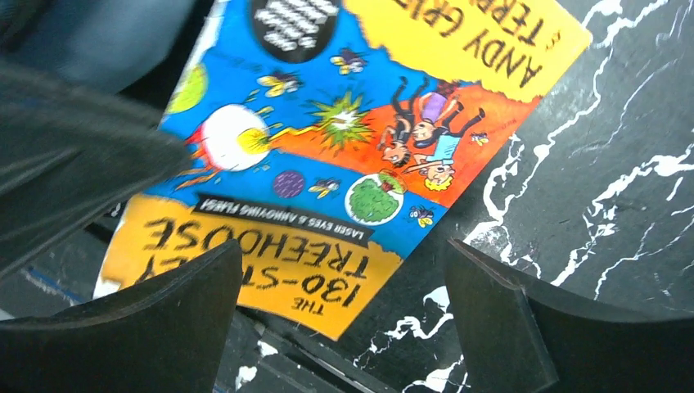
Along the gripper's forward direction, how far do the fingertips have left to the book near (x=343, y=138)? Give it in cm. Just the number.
3.5

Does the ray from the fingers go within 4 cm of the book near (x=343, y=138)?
Yep.

